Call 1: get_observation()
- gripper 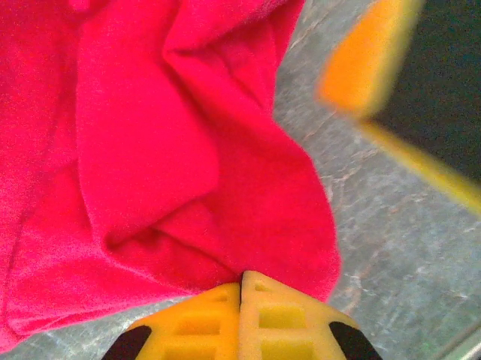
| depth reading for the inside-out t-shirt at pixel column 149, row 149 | 112 millimeters |
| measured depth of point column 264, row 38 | 146 millimeters |
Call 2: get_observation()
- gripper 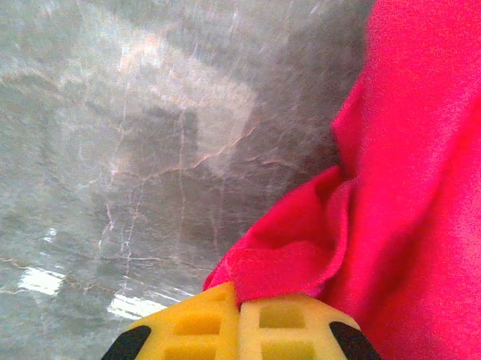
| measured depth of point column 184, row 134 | 117 millimeters |
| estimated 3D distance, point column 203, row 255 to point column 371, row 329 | 69 millimeters |
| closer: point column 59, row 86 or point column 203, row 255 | Point column 59, row 86 |
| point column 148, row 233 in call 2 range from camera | 120 millimeters |
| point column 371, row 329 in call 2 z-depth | 100 millimeters |
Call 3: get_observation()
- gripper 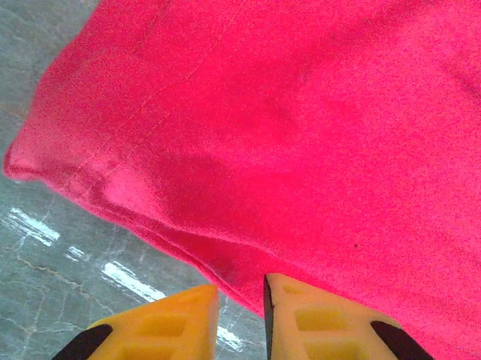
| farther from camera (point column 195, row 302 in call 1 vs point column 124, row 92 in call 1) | Point column 124, row 92 in call 1 |
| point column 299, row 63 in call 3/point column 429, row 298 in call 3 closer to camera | Point column 299, row 63 in call 3 |
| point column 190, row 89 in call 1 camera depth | 116 millimeters |
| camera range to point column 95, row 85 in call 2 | 107 millimeters |
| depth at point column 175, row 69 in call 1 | 114 millimeters |
